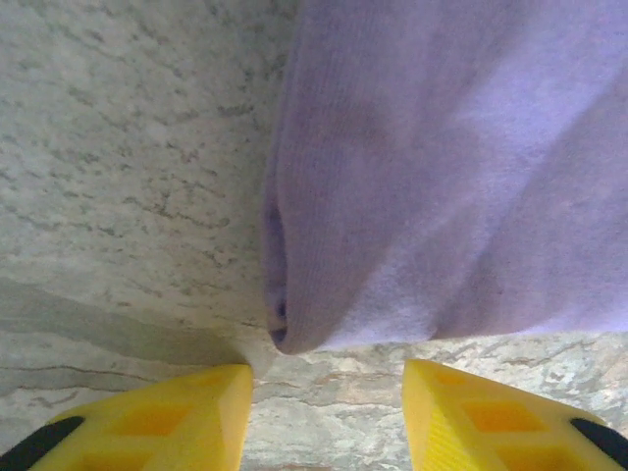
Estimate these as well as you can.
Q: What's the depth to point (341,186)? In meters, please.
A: Roughly 0.067 meters.
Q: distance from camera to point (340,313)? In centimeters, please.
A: Roughly 6.7 centimeters.
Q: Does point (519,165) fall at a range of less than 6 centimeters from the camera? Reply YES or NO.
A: NO.
